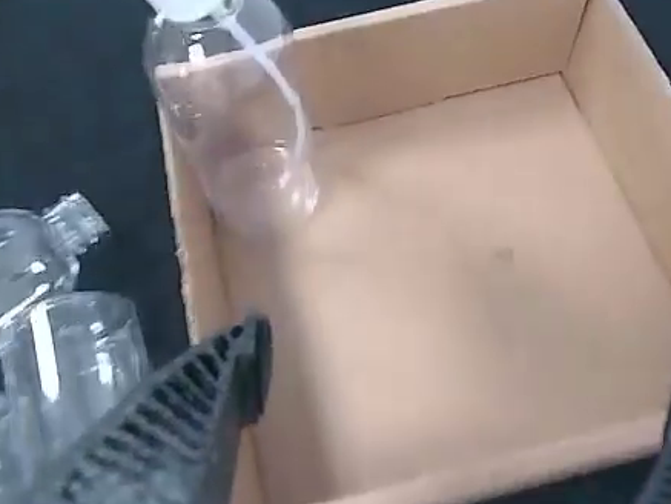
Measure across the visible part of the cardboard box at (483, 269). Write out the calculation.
Actual size ≈ 14.8 cm
Edge pixels: (413, 4), (540, 481)
Apparent size = √((540 − 413)² + (481 − 4)²) = 494 px
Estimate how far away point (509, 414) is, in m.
0.217
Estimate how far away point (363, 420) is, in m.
0.218
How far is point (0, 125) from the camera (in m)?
0.272
